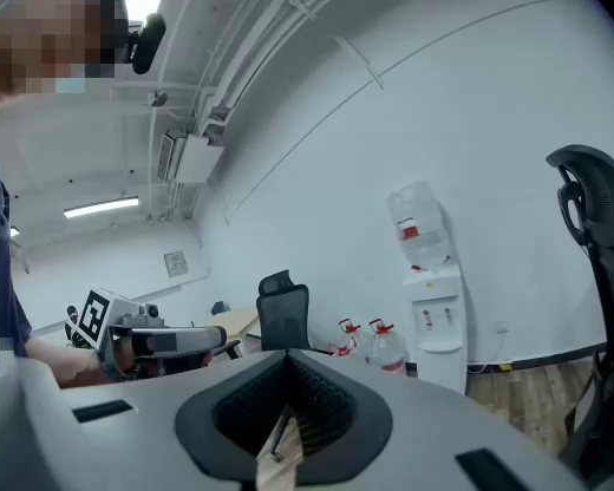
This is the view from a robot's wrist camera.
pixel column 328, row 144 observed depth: 1.393 m
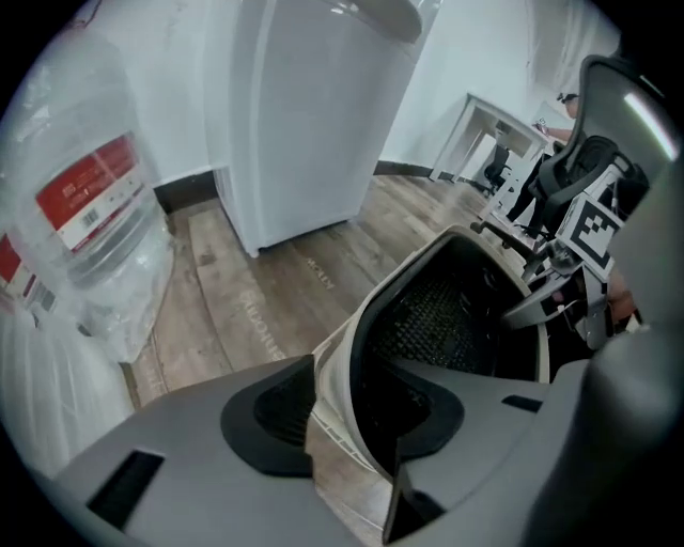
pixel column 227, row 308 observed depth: 0.231 m
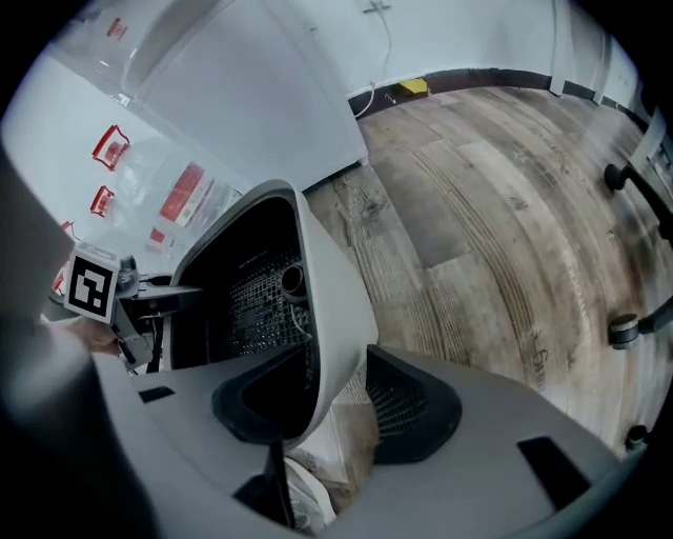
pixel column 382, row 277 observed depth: 0.250 m
